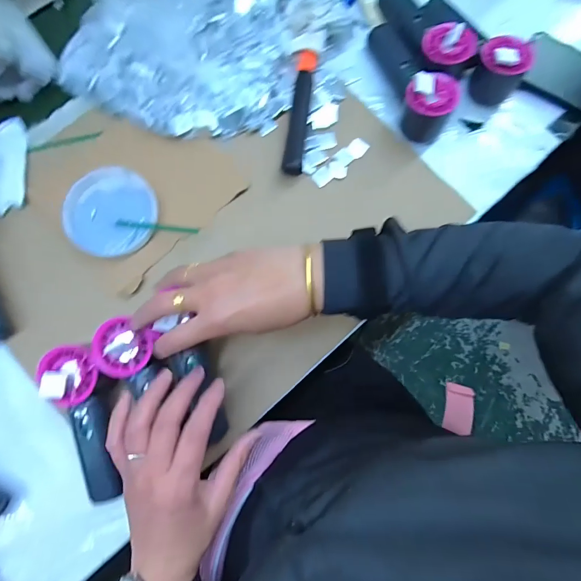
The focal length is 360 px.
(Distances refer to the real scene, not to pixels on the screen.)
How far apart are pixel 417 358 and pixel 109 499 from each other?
38.07 inches

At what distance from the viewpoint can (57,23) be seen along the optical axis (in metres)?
0.48

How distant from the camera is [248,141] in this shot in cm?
43.7

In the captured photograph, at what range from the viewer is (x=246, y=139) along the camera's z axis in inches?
17.31

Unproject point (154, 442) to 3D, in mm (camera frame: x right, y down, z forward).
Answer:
(-112, 125, 292)

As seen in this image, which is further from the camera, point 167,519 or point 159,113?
point 159,113

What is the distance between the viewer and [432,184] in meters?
0.43

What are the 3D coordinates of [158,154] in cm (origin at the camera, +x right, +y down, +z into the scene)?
(-16.1, -16.5, 43.3)

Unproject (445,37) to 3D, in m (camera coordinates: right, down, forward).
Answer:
(0.178, -0.291, 0.409)

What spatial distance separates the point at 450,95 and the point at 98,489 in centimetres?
55.4

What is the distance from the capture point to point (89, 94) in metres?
0.43

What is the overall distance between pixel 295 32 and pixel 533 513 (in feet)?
1.67

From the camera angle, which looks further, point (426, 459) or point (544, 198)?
point (544, 198)

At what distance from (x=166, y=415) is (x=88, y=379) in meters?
0.10

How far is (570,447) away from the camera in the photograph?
0.591 ft

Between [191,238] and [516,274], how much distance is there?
0.32 metres

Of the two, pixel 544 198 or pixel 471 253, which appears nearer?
pixel 471 253

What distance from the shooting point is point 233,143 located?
43.4 cm

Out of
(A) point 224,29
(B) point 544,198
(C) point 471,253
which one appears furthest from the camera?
(B) point 544,198

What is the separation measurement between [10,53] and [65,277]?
0.26 metres

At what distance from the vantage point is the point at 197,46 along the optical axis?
0.43 m

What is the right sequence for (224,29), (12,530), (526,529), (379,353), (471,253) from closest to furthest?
(526,529)
(471,253)
(12,530)
(224,29)
(379,353)

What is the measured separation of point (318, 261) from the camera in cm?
28.2
